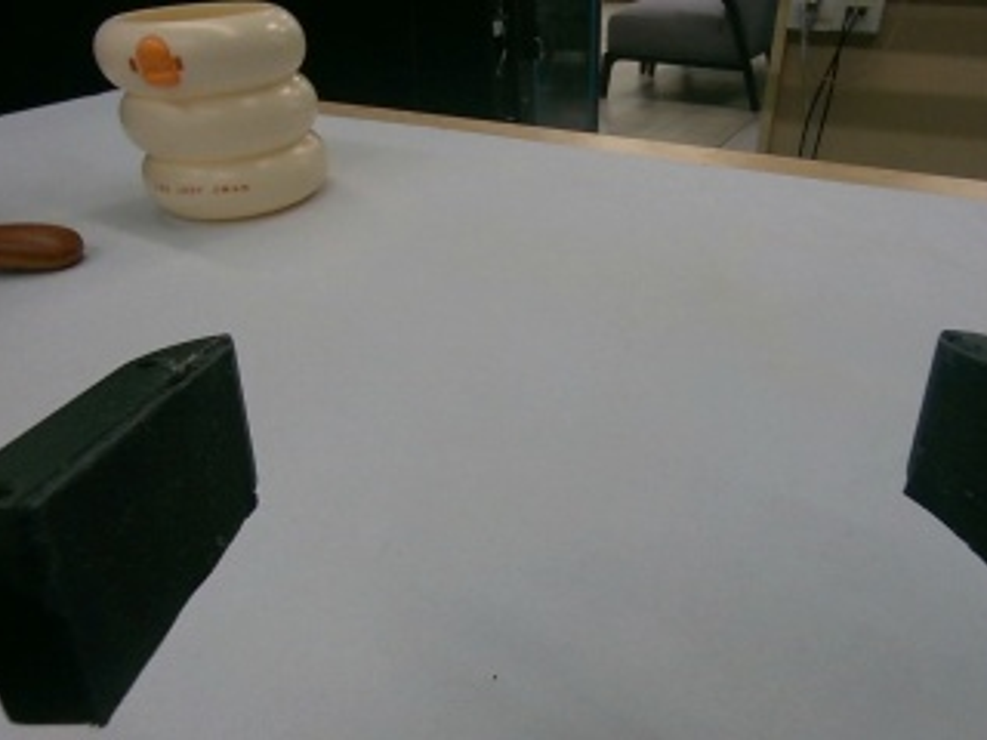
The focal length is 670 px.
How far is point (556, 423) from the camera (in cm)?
21.7
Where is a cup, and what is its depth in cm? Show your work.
Position in the image: (198, 60)
Edges: (125, 127), (312, 89)
Size in pixels = √((312 - 125)² + (127 - 89)²) = 191 px
Physical size ≈ 9.7 cm
Depth = focal length · physical size / size in pixels = 670 · 9.7 / 191 = 34.0 cm
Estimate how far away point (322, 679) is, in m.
0.147
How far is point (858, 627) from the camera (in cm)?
15.2
